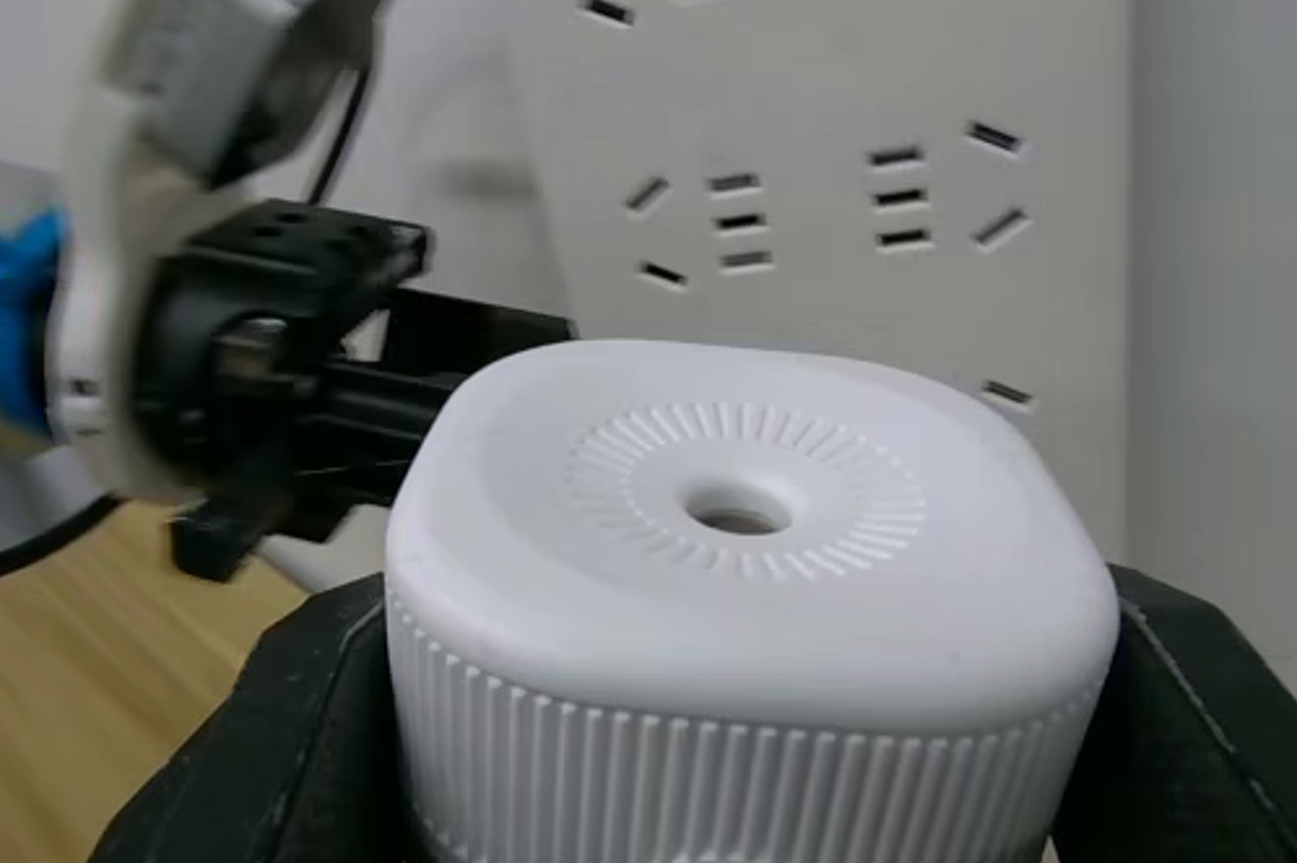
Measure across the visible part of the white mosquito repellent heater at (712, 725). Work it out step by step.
Physical span: about 5.0 cm
Endpoints: (398, 725), (1087, 725)
Span in the image = 1087 - 398 = 689 px
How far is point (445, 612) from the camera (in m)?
0.068
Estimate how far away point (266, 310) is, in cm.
17.5
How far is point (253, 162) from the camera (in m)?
0.181
